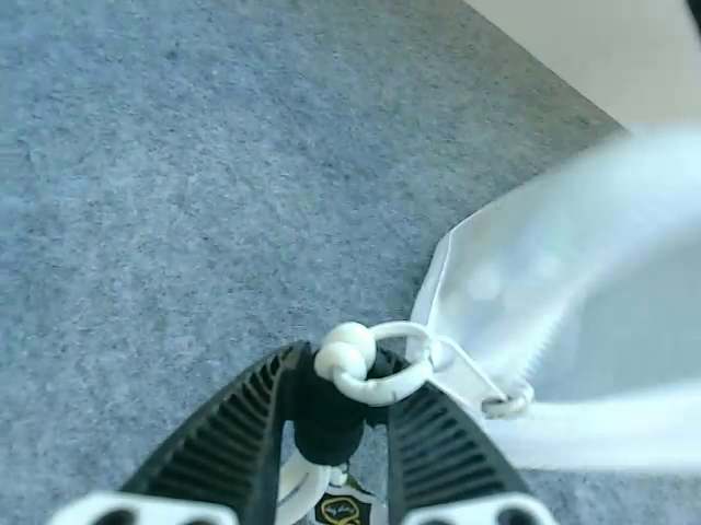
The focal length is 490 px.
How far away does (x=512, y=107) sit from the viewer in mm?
415

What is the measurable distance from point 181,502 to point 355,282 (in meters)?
0.187

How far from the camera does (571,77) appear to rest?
478 mm

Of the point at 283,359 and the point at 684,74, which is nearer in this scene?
the point at 283,359

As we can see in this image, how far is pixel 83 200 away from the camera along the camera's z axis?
9.78 inches

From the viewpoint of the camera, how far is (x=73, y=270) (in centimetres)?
22.3

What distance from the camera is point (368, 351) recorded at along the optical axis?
104mm

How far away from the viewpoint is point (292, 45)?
1.291 ft

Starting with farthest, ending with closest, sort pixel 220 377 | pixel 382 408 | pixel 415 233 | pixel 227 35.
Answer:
pixel 227 35 > pixel 415 233 > pixel 220 377 > pixel 382 408

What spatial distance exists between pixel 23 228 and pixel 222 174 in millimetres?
100

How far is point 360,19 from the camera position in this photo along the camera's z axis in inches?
17.83

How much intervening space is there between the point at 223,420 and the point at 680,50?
474 millimetres

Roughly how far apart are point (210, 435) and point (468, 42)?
47.7 cm

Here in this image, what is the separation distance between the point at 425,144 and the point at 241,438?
294 mm

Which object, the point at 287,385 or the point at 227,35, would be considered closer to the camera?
the point at 287,385

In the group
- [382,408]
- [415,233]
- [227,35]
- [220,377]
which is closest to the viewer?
[382,408]

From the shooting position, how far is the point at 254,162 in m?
0.296

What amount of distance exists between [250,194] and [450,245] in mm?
119

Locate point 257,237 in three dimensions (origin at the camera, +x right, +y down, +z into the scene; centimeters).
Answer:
(-5.6, -1.3, 26.0)

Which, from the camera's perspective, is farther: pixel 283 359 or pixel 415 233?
pixel 415 233

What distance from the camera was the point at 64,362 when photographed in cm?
19.7

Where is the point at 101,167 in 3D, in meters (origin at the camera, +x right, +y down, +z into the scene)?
(-0.141, -0.051, 0.265)

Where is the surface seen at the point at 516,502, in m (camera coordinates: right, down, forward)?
(0.023, 0.036, 0.075)
